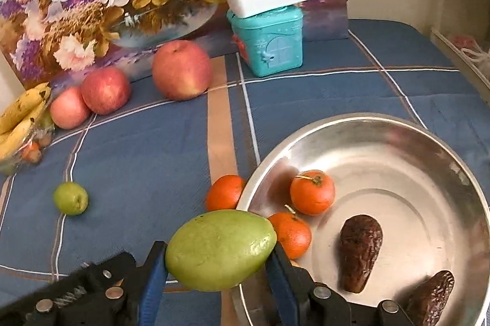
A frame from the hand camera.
Operator: Tell me if the green fruit at 221,247 is wider than 2.2 centimetres.
Robot: Yes.
Operator: Tell me how far into the scene the green fruit at 221,247 sits, measured from the camera. Reply in plain English.
Robot: Estimated at 9.7 centimetres.
Operator: Depth reading at the steel bowl? Reply in plain English.
Robot: Looks like 17.4 centimetres.
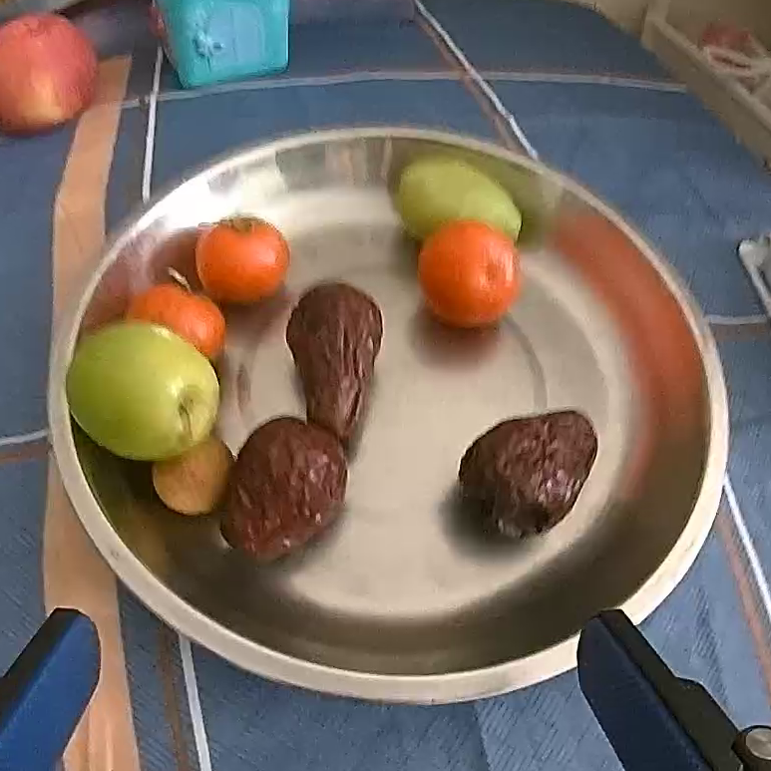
Operator: Tell me if the orange at 467,261 is wider than 6 centimetres.
Robot: No.
Operator: Tell me how far into the scene the green fruit at 140,387 sits, measured from the camera. Reply in plain English.
Robot: Estimated at 15.5 centimetres.
Operator: Depth reading at the steel bowl? Reply in plain English.
Robot: Looks like 17.9 centimetres.
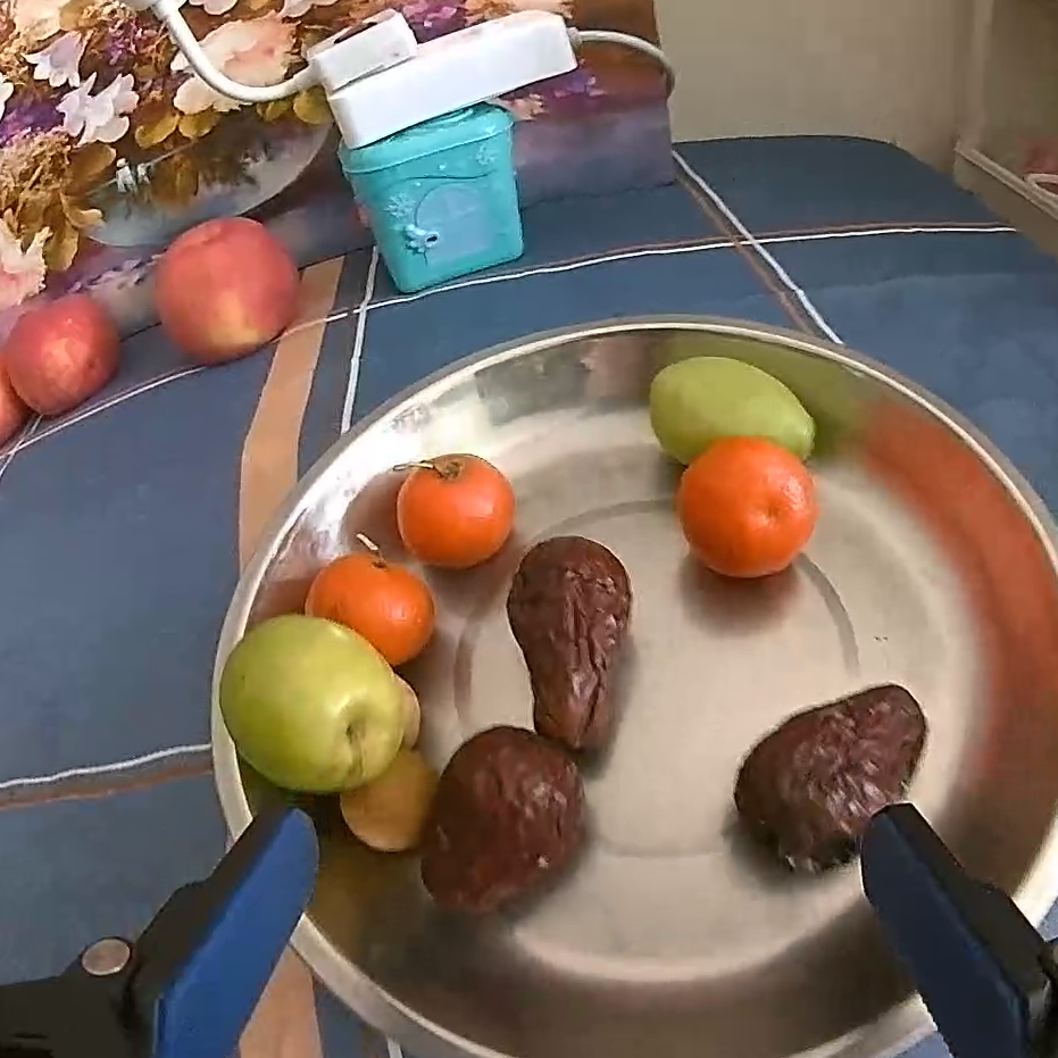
Operator: Tell me how far into the scene the green fruit at 313,705 sits, measured from the camera. Reply in plain English.
Robot: Estimated at 13.3 centimetres.
Operator: Depth reading at the orange at 742,494? Reply in plain English.
Robot: Looks like 17.7 centimetres.
